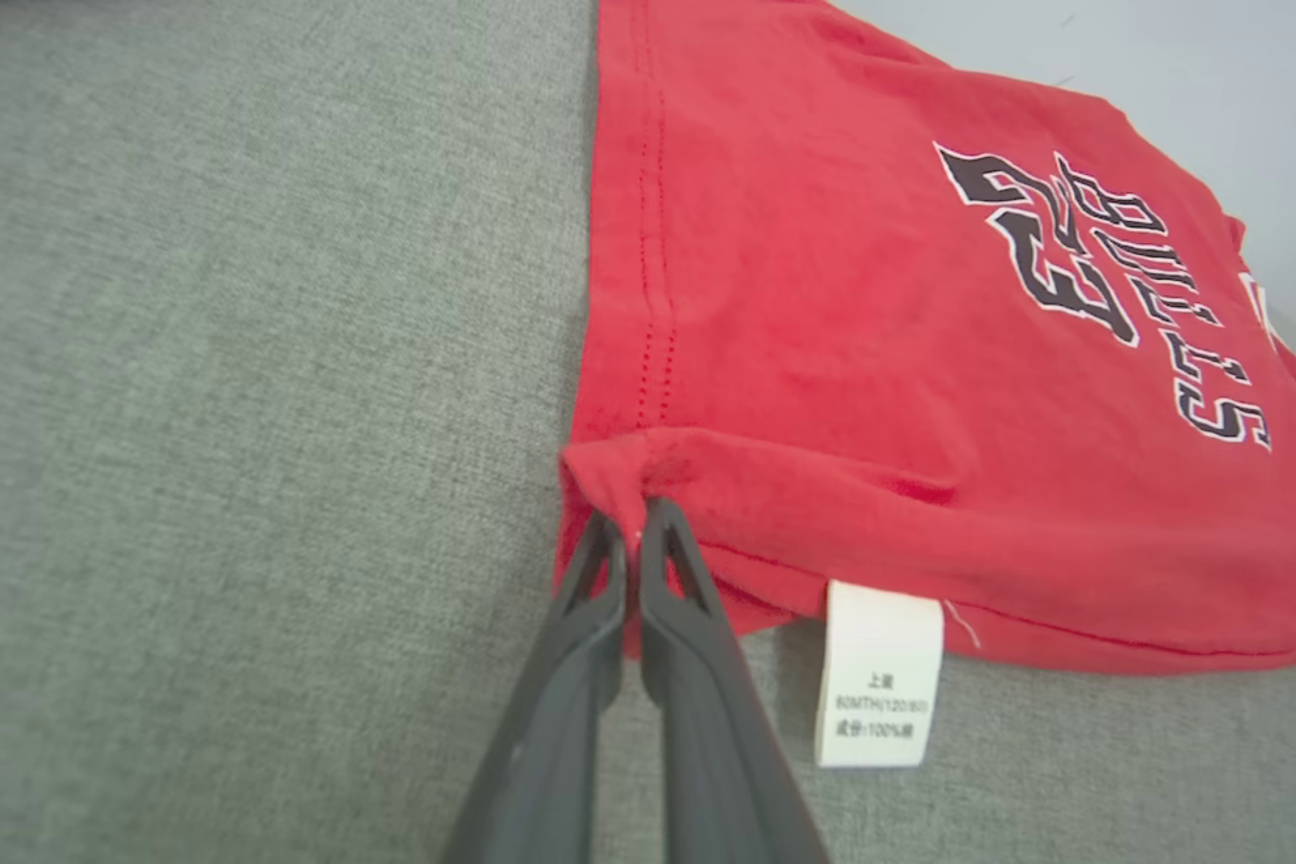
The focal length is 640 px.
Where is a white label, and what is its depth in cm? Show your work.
Position in the image: (879, 673)
Opposite edges: (872, 767), (888, 592)
Span in pixels = √((888 − 872)² + (767 − 592)²) = 176 px
Physical span ≈ 3.1 cm
Depth = focal length × physical span / span in pixels = 640 × 3.1 / 176 = 11.3 cm
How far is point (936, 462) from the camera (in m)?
0.145
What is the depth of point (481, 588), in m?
0.105
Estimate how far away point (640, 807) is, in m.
0.102
